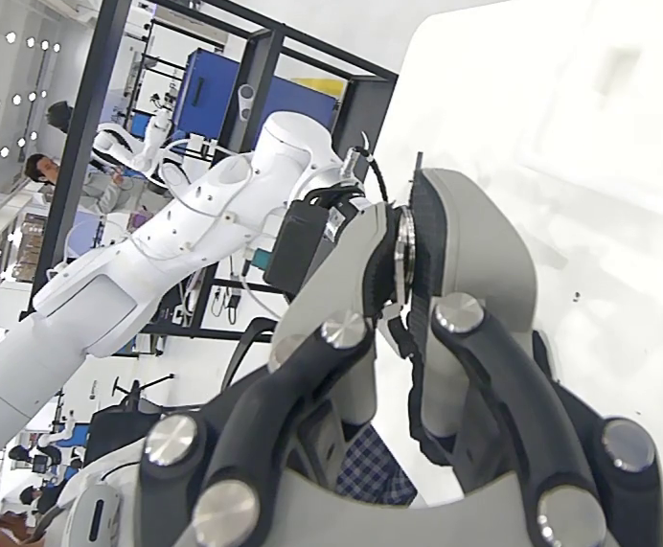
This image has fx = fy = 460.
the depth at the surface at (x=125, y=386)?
4.762 m
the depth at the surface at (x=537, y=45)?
0.466 m
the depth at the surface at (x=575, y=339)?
0.395 m
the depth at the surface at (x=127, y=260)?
0.549 m
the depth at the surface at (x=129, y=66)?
4.204 m
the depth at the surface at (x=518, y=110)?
0.483 m
